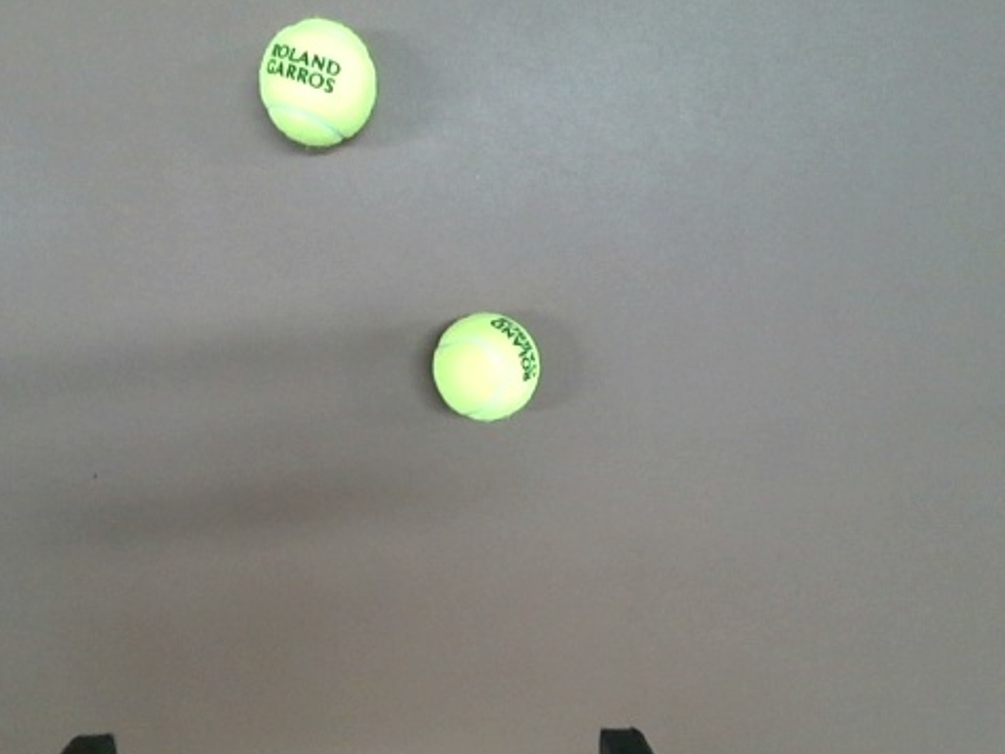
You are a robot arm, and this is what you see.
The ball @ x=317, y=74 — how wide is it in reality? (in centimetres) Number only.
6.6

